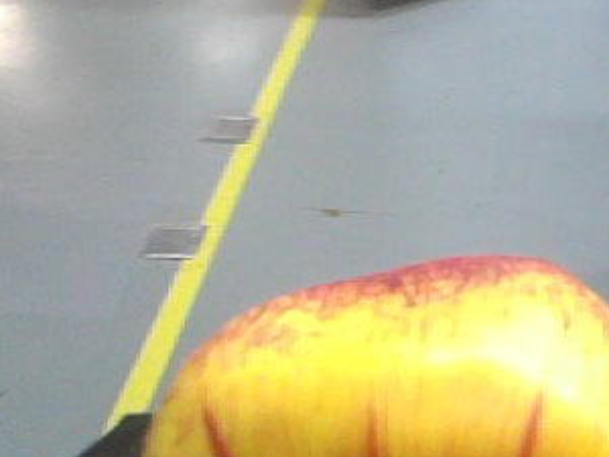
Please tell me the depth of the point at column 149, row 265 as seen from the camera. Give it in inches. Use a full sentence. In camera coordinates, the point at column 149, row 265 has a depth of 82.1 in.
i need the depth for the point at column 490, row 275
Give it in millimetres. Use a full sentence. Looking through the camera, the point at column 490, row 275 is about 98 mm away.
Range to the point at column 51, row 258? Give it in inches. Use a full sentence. The distance from the camera to the point at column 51, row 258 is 84.3 in.
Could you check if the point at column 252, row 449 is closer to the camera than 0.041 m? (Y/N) N
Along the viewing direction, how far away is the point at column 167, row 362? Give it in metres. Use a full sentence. The point at column 167, row 362 sits 1.841 m from the camera.
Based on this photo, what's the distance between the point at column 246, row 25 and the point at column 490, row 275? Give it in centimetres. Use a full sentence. Between the point at column 246, row 25 and the point at column 490, row 275, the distance is 291.7 cm.
